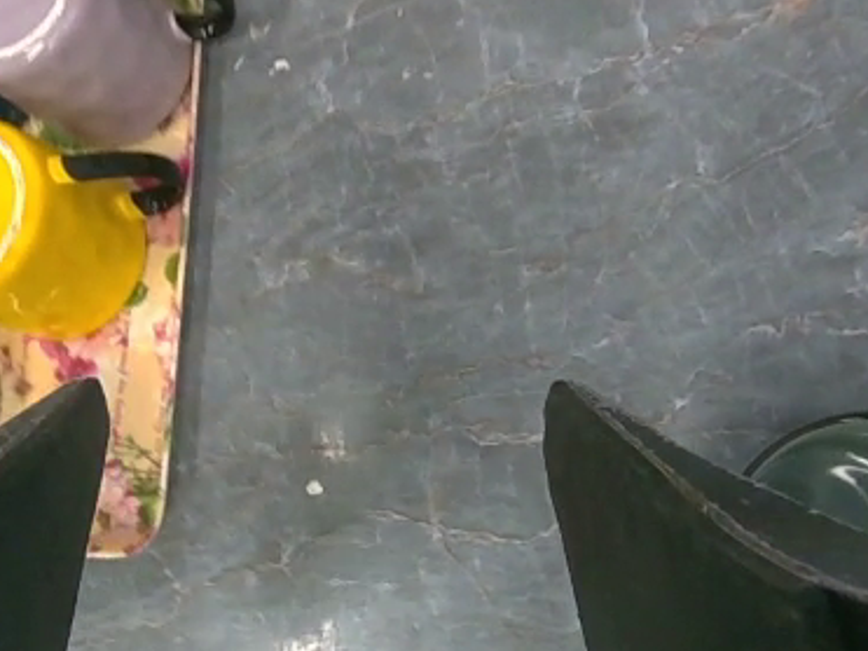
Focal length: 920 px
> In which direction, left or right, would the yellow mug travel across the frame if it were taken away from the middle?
left
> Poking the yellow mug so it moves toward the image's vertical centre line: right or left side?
left
